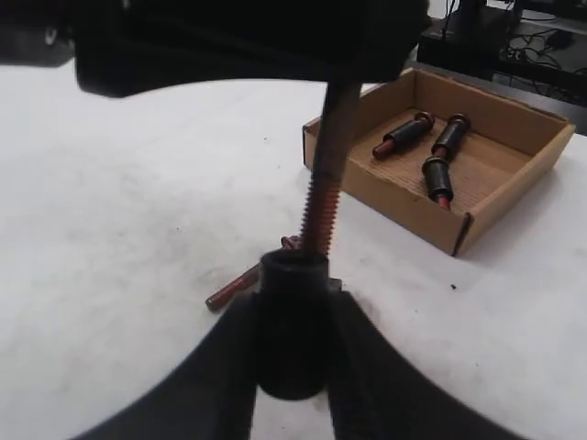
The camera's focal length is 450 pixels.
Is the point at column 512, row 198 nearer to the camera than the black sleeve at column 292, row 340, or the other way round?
The black sleeve at column 292, row 340 is nearer.
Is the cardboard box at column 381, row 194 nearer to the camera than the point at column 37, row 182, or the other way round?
The cardboard box at column 381, row 194 is nearer.
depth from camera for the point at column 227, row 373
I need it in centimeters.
Estimated at 8 centimeters.
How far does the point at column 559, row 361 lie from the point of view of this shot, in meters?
That's 0.25 meters.
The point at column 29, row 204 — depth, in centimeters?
Somewhere near 37 centimeters.
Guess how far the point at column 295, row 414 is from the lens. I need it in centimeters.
About 23 centimeters from the camera.
